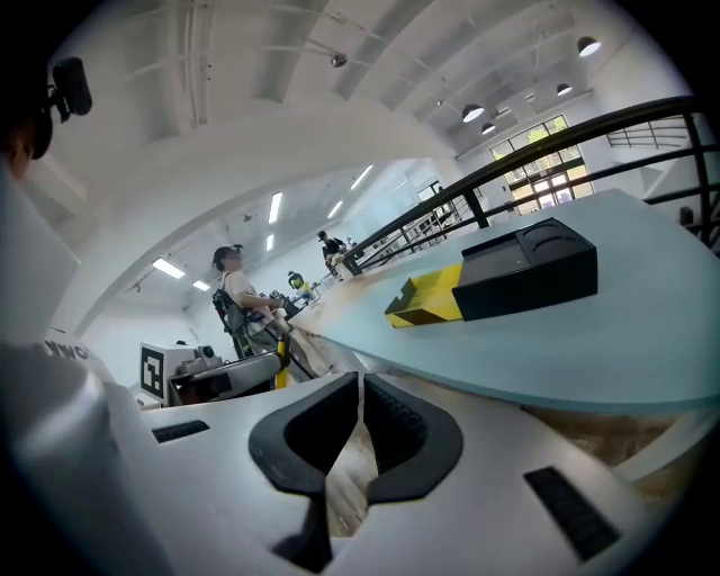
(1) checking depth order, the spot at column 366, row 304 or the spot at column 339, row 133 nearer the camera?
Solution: The spot at column 366, row 304 is closer to the camera.
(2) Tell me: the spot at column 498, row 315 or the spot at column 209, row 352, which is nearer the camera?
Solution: Going with the spot at column 209, row 352.
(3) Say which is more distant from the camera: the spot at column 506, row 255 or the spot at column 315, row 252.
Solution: The spot at column 315, row 252 is deeper.
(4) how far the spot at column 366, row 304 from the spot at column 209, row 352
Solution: Approximately 660 mm.
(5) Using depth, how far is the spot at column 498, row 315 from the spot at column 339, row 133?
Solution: I get 3346 mm.
